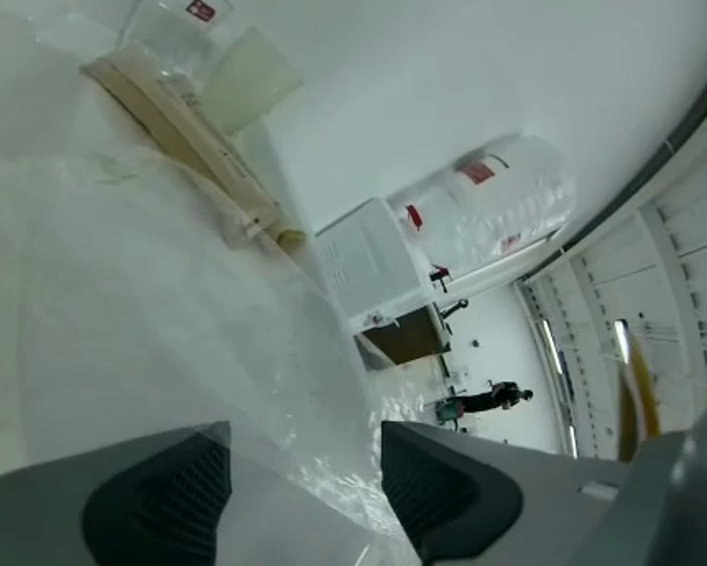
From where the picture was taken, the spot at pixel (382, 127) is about 0.46 m away.
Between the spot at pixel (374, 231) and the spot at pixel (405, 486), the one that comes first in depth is the spot at pixel (405, 486).
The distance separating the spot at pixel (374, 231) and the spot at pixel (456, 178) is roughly 0.26 m.
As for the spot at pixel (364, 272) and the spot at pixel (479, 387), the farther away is the spot at pixel (479, 387).
